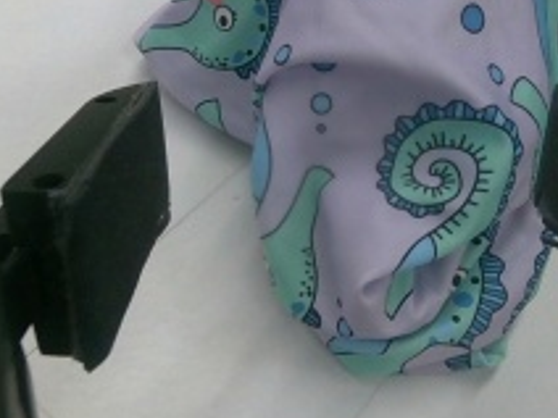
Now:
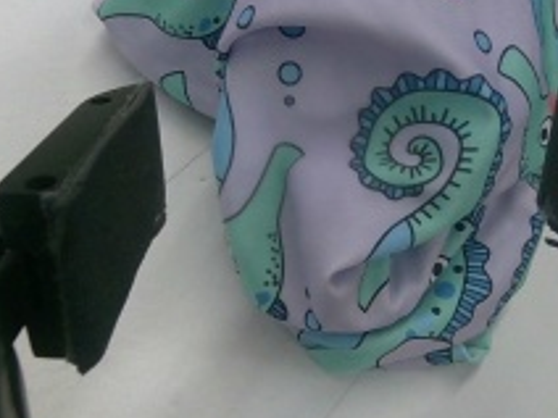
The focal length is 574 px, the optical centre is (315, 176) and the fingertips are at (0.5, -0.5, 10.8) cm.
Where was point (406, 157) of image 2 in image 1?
[428, 178]
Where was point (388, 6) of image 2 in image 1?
[411, 44]
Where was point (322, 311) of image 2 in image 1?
[353, 319]
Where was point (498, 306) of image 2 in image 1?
[513, 314]
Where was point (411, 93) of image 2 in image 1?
[432, 121]
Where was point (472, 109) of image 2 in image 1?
[487, 135]
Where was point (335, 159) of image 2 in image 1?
[363, 180]
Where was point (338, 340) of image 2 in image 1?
[366, 346]
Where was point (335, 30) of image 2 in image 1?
[364, 66]
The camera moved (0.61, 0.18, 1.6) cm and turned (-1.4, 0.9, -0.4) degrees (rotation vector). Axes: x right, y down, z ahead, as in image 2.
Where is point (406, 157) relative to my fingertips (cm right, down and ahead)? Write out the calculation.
Match in image 1: (428, 178)
Lens distortion: small
With the camera's turn undone = (428, 178) rotated by (1.4, -0.9, 0.4) degrees = (419, 165)
Parallax in x = 419 − 406 = 13 px
Pixels from centre = 419 − 315 = 104 px
Depth = (focal length × move right − pixels from centre × move ahead) ÷ parallax = (574 × 0.61 − 104 × 1.6) ÷ 13 = (350.14 − 166.4) ÷ 13 = 183.74 ÷ 13 = 14.1 cm
Right of the camera = (x − centre x) × depth ÷ focal length = (406 − 315) × 14.1 ÷ 574 = 2.2 cm
Down from the camera = (y − centre y) × depth ÷ focal length = (157 − 176) × 14.1 ÷ 574 = -0.5 cm
Offset = (right, down, depth) − fingertips = (2.2, -0.5, 14.1) − (0.5, -0.5, 10.8) = (1.7, 0.0, 3.3) cm
Between the fingers? no
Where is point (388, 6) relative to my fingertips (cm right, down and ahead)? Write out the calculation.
Match in image 1: (411, 44)
Lens distortion: small
With the camera's turn undone = (411, 44) rotated by (1.4, -0.9, 0.4) degrees = (403, 30)
Parallax in y = 30 − 6 = 24 px
Pixels from centre = 30 − 176 = -146 px
Depth = (focal length × move down − pixels from centre × move ahead) ÷ parallax = (574 × 0.18 − (-146) × 1.6) ÷ 24 = (103.32 − (-233.6)) ÷ 24 = 336.92 ÷ 24 = 14.0 cm
Right of the camera = (x − centre x) × depth ÷ focal length = (388 − 315) × 14.0 ÷ 574 = 1.8 cm
Down from the camera = (y − centre y) × depth ÷ focal length = (6 − 176) × 14.0 ÷ 574 = -4.1 cm
Offset = (right, down, depth) − fingertips = (1.8, -4.1, 14.0) − (0.5, -0.5, 10.8) = (1.3, -3.6, 3.2) cm
Between the fingers? no
